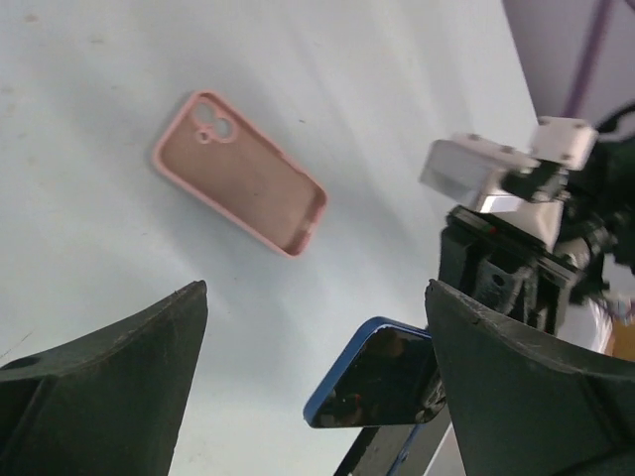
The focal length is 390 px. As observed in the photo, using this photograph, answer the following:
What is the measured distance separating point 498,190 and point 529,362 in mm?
118

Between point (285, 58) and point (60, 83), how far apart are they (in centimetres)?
17.9

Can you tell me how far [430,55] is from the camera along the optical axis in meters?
0.48

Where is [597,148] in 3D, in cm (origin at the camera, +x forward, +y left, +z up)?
(24.1, -17.7, 5.8)

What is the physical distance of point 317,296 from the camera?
0.37m

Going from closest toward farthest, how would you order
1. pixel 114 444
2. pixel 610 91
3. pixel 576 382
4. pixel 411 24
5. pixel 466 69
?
pixel 576 382 < pixel 114 444 < pixel 411 24 < pixel 466 69 < pixel 610 91

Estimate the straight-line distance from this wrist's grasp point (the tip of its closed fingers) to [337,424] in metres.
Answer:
0.11

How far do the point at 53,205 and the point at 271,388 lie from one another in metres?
0.22

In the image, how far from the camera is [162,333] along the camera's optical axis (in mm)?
104

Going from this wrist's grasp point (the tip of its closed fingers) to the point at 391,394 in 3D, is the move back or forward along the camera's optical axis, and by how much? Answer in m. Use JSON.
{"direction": "forward", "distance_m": 0.085}

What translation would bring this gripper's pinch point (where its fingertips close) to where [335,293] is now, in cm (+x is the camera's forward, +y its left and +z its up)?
(23.8, -2.0, -3.6)

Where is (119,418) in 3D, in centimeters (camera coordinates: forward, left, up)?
(8.2, 4.2, -3.8)

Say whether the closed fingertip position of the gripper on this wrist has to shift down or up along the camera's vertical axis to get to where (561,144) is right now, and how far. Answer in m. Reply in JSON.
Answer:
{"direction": "up", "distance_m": 0.058}

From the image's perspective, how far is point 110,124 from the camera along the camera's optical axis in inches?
10.22

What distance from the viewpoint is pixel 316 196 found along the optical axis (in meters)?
0.37

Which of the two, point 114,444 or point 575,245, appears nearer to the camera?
point 114,444

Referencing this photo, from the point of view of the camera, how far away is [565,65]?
62.5cm

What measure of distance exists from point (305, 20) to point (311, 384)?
342mm

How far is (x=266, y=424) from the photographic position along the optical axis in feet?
1.12

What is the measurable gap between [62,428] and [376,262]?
377mm

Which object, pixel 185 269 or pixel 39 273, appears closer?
pixel 39 273

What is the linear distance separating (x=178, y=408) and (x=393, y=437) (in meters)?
0.40

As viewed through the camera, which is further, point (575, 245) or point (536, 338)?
point (575, 245)

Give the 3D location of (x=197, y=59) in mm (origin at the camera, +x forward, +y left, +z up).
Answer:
(295, 91, 137)

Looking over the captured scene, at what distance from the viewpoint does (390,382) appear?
229 millimetres

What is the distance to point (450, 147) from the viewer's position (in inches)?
7.33

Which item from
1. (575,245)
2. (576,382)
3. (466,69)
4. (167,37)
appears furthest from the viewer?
(466,69)
